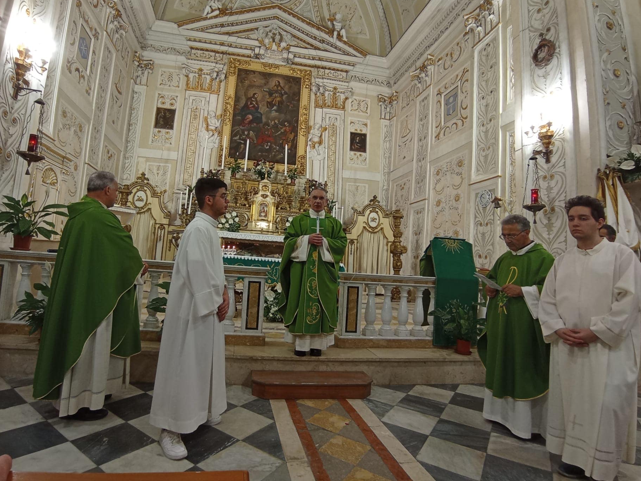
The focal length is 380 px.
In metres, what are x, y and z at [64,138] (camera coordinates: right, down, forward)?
(-4.33, -1.72, 6.16)

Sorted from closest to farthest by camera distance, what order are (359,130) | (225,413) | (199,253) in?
(199,253), (225,413), (359,130)

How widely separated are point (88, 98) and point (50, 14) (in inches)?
93.4

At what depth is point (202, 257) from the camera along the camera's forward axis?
7.45 feet

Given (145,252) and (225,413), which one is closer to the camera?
(225,413)

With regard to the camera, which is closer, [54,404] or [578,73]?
[54,404]

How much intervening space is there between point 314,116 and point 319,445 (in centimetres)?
972

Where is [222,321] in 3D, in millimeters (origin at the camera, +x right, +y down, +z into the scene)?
(-640, 524, 2449)

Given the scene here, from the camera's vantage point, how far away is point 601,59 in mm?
4803

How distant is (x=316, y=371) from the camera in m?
3.44

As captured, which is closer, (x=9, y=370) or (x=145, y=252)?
(x=9, y=370)

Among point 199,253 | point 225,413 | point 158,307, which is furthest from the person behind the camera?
point 158,307

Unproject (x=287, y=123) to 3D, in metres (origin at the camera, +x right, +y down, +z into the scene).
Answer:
(-0.95, -3.28, 10.45)

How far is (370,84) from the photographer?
11344mm

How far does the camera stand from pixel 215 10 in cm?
1018

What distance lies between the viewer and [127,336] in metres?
2.72

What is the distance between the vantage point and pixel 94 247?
2534 mm

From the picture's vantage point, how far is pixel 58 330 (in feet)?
8.03

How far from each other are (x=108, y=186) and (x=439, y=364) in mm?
3322

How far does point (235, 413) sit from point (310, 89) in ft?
32.1

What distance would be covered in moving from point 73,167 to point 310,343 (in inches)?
225

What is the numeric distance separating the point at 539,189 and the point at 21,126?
6.64 m

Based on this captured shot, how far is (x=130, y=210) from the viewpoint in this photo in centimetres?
532
